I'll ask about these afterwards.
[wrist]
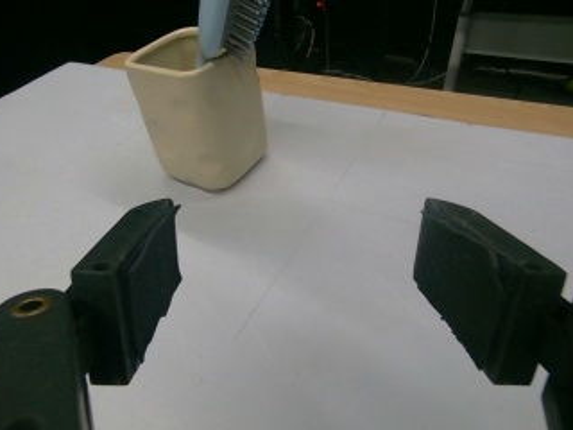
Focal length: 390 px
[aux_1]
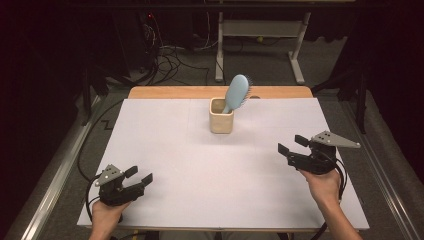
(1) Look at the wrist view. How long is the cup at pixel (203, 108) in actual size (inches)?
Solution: 5.4in
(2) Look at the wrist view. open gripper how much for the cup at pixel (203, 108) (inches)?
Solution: 3.8in
